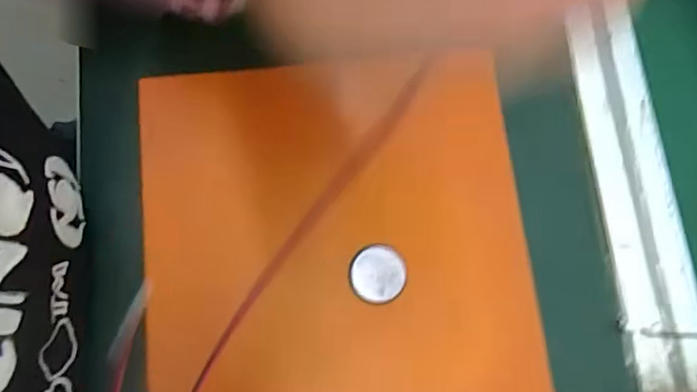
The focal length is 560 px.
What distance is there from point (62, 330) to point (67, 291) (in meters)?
0.018

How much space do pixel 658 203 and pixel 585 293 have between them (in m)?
0.069

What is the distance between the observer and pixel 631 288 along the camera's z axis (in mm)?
328

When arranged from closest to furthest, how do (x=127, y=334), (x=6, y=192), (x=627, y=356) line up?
(x=6, y=192) → (x=127, y=334) → (x=627, y=356)

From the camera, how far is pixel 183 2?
249mm

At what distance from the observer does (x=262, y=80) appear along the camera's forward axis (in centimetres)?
30.7

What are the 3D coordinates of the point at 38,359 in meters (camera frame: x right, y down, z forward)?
(-0.134, 0.070, 0.235)

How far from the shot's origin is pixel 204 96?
1.023 ft

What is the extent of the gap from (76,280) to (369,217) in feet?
0.491

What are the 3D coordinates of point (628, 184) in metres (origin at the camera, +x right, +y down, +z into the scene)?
(0.160, -0.007, 0.338)

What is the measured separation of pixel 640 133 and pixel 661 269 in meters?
0.080

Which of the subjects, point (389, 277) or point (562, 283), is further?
point (562, 283)

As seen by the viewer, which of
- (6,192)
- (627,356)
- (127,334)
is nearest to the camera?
(6,192)

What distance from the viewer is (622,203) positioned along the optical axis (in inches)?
13.19

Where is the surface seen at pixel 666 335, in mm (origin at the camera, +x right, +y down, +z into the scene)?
(173, 76, 325)

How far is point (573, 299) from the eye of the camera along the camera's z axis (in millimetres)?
334

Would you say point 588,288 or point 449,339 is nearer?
point 449,339

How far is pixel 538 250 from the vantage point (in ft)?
1.115

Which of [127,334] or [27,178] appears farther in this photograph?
[127,334]

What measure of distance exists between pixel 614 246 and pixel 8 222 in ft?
1.017

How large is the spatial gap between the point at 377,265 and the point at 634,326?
14.9 centimetres

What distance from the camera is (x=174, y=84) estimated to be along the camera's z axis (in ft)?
1.017

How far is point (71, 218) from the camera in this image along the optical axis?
0.874 ft
